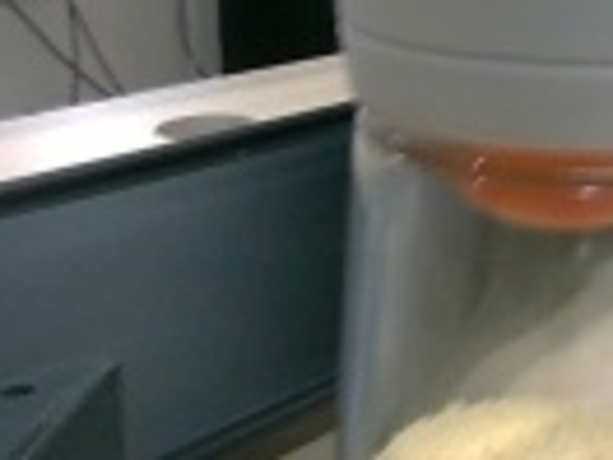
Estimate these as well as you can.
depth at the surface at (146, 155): 13.7 inches.
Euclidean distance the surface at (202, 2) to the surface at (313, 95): 56.8 inches.
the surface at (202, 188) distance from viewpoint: 13.0 inches.
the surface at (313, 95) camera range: 19.3 inches.
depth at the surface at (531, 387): 4.0 inches.
